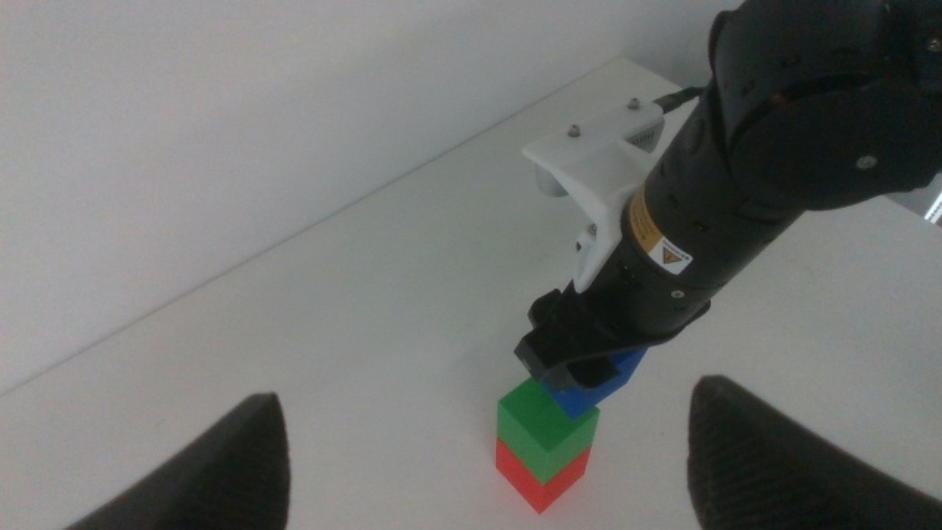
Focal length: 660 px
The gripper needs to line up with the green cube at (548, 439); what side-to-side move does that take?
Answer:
Approximately 4.5 centimeters to the right.
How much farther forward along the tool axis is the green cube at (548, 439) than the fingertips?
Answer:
25.4 centimeters along the approach axis.
